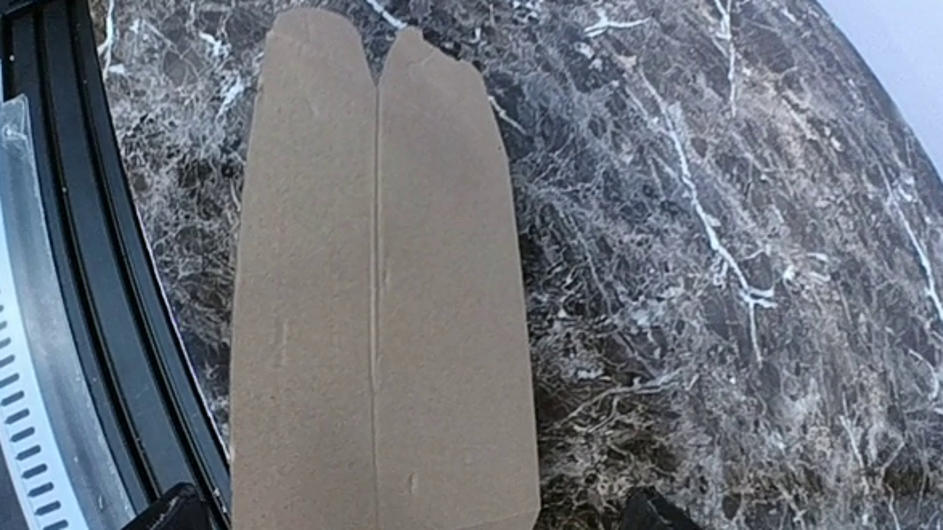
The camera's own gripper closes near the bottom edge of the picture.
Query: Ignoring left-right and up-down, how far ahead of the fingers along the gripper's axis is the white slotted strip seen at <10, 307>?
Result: 0.159 m.
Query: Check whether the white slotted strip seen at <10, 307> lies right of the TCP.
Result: No.
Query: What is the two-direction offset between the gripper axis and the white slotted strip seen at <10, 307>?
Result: Left by 0.240 m / down by 0.062 m.
